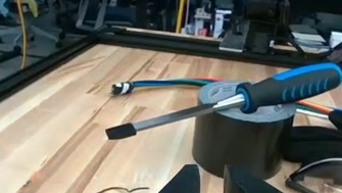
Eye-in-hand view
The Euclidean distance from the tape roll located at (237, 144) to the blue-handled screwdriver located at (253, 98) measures 1.9 inches.
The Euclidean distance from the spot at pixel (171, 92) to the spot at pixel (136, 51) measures 9.6 inches.
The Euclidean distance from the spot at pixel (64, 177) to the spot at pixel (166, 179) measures 4.2 inches.
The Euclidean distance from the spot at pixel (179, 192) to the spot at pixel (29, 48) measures 148.7 inches.
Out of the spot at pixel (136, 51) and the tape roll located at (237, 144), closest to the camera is the tape roll located at (237, 144).
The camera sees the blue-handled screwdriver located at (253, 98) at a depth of 12.9 inches.
